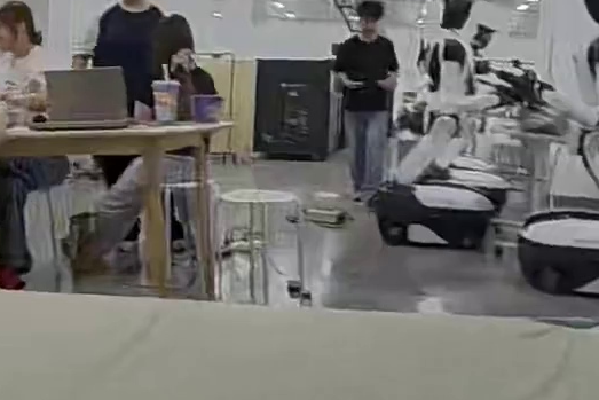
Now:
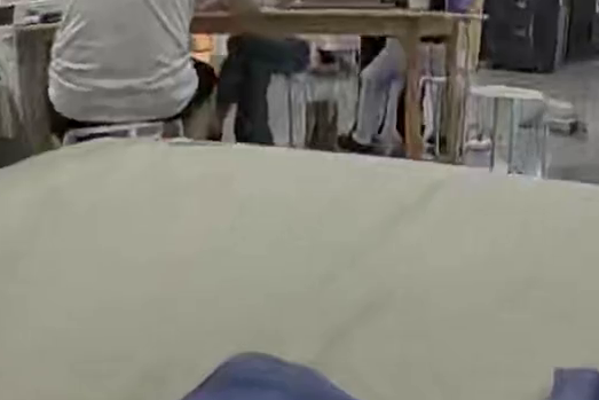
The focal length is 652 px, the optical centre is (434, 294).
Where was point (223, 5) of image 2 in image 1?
out of view
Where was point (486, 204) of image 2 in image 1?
[194, 339]
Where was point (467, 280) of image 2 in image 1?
out of view
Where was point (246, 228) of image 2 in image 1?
out of view
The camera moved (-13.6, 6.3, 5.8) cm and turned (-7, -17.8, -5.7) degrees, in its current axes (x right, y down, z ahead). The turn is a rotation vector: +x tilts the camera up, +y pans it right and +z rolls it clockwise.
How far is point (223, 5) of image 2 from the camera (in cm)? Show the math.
In image 1: out of view, so can't triangulate
Depth ≈ 175.6 cm
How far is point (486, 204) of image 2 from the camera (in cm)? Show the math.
In image 1: (194, 339)
Lens distortion: too large to triangulate
Depth ≈ 92.5 cm
